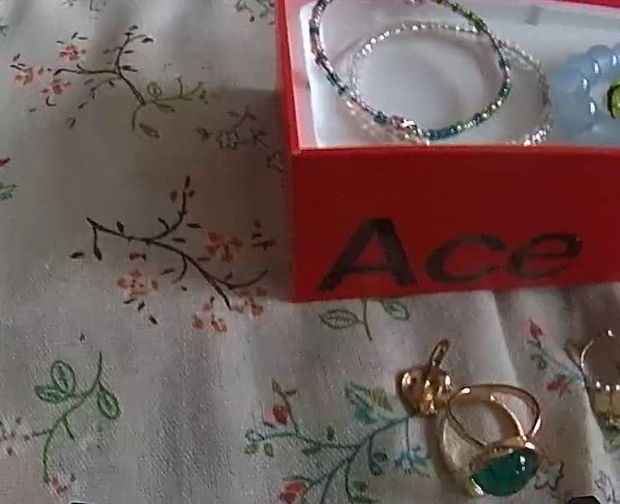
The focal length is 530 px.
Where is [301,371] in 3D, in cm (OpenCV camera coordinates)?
(-0.2, 3.1, 15.9)

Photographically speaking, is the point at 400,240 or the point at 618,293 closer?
the point at 400,240

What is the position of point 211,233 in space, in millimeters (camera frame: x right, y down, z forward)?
(-29, -6, 183)

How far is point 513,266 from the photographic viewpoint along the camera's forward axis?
167mm

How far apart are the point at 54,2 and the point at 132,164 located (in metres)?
0.121

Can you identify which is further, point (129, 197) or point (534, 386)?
point (129, 197)

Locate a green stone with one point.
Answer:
(493, 437)

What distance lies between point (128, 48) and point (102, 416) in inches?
5.77

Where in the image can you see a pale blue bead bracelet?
(600, 80)

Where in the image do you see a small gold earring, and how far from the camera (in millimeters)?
[608, 377], 164 millimeters

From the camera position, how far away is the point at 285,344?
6.46 inches

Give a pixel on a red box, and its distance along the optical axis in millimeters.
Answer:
[506, 215], 149 millimeters

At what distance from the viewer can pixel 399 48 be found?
0.617ft

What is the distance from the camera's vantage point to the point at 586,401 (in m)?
0.159

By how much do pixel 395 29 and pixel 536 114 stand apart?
0.176ft

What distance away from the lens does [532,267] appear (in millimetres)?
169

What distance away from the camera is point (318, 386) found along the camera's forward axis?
0.513 feet

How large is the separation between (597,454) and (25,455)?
0.148 metres

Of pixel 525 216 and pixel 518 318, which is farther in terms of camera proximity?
pixel 518 318

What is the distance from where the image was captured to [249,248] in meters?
0.182

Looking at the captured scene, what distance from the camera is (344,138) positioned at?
6.13 inches
